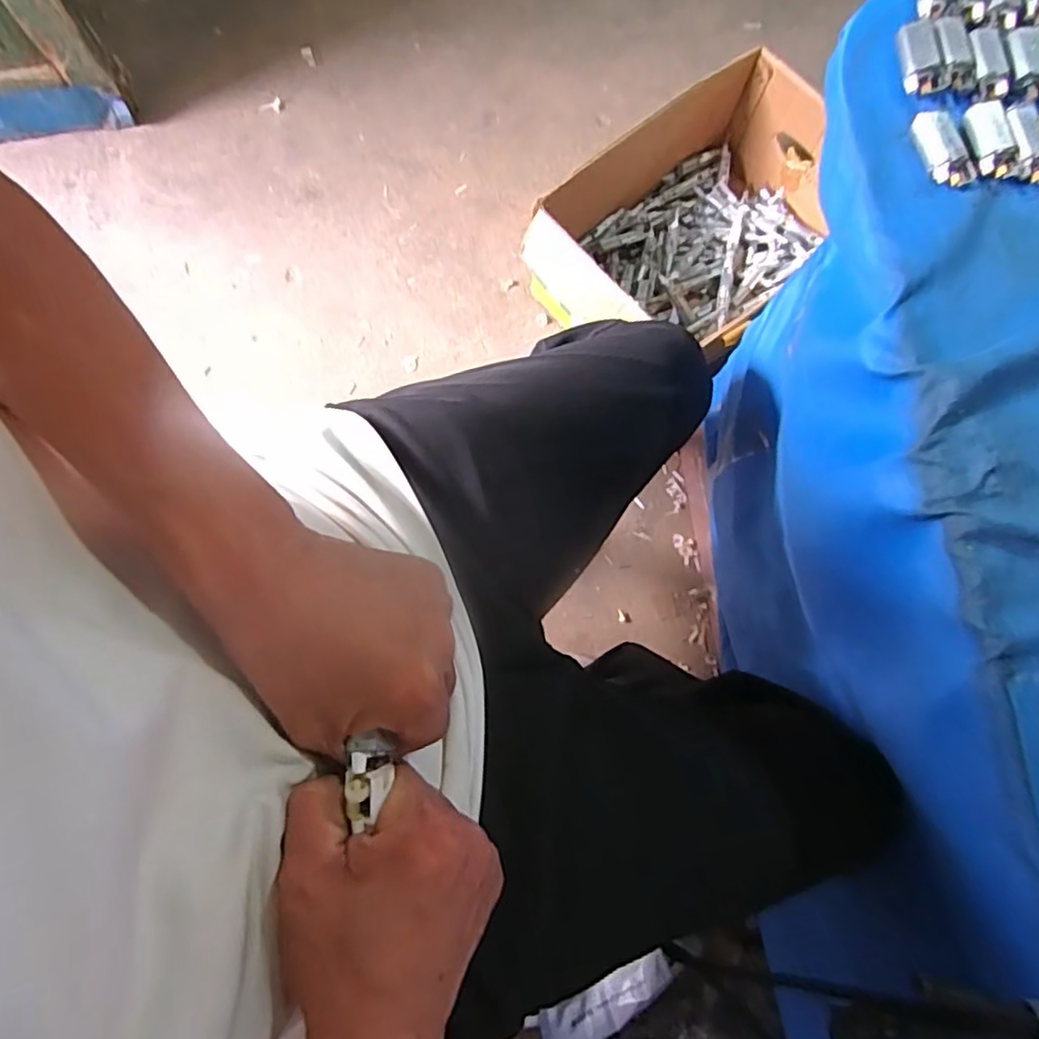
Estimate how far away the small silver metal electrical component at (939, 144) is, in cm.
36.6
